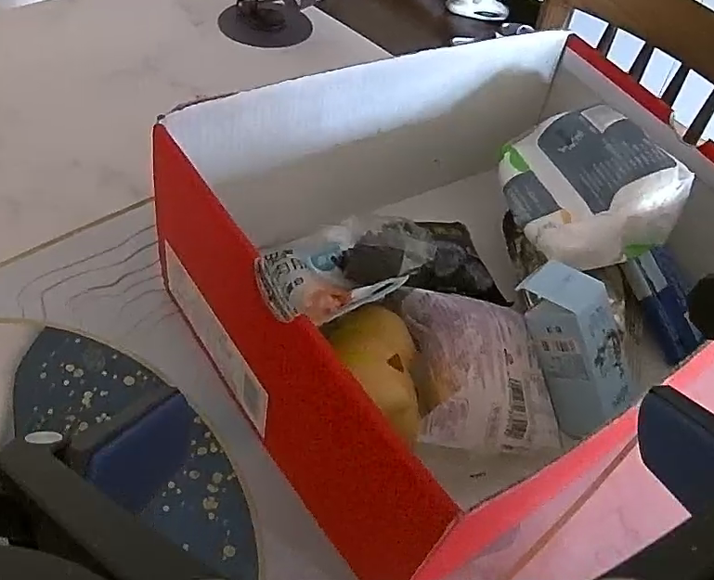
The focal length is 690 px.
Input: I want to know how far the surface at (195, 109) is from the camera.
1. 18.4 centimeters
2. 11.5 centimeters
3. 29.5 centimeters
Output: 3
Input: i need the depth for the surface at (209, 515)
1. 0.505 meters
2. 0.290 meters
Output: 2
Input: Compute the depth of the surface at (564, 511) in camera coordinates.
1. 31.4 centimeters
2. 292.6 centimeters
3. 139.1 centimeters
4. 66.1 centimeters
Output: 1
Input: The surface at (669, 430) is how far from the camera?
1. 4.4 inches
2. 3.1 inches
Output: 1
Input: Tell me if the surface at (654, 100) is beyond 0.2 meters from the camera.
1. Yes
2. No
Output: 1
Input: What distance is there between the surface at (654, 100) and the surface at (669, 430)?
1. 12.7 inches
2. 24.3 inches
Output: 1
